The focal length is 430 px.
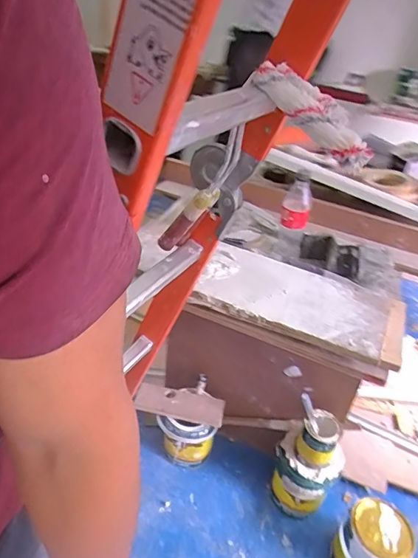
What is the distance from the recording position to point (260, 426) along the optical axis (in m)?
1.367

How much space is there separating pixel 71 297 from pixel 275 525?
1.273 meters

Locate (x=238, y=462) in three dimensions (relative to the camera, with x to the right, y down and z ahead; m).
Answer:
(0.095, 0.598, 1.399)

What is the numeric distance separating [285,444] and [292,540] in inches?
10.74

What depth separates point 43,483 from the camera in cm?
30.4

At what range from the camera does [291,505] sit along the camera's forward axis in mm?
1250

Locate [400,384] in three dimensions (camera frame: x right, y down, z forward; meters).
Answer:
(0.696, 0.385, 1.560)

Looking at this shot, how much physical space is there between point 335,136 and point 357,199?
67.8 cm

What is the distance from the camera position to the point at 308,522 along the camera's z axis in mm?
1247

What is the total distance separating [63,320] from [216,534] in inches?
48.15

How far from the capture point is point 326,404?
1202 mm

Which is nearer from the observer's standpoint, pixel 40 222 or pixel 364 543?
pixel 40 222

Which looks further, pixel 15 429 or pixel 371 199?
pixel 371 199

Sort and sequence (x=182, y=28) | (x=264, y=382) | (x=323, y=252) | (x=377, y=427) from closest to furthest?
1. (x=182, y=28)
2. (x=323, y=252)
3. (x=264, y=382)
4. (x=377, y=427)

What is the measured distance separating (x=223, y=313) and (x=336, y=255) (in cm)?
32.4

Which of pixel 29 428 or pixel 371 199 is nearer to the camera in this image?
pixel 29 428

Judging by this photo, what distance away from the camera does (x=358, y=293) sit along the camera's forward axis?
90.9cm

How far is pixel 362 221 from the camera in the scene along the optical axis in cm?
112.6

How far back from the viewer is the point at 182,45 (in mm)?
261

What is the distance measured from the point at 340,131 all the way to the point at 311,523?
1.185 m

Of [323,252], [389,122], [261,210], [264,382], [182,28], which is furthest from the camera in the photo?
[389,122]

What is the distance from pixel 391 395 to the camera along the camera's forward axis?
1532 millimetres

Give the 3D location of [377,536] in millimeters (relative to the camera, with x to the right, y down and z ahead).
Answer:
(418, 637, 1062)
